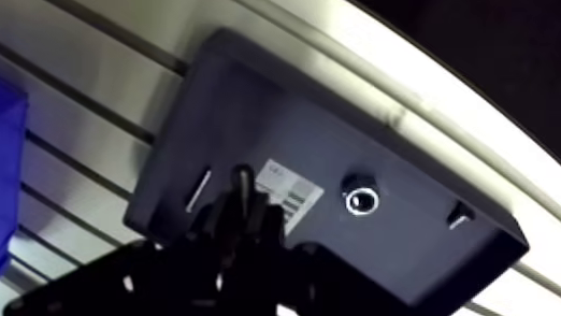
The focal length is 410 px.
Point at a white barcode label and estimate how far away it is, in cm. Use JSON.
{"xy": [293, 192], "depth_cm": 23.4}
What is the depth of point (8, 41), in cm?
19.4
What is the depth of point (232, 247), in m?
0.154
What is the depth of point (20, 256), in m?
0.296
